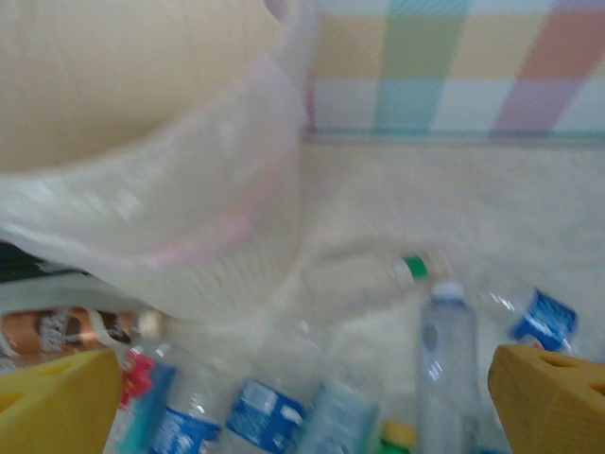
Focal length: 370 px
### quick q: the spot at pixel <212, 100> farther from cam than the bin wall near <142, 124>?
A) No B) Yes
A

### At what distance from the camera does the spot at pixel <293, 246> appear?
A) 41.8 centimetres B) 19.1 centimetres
A

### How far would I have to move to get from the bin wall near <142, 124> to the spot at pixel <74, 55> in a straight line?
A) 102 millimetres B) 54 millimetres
A

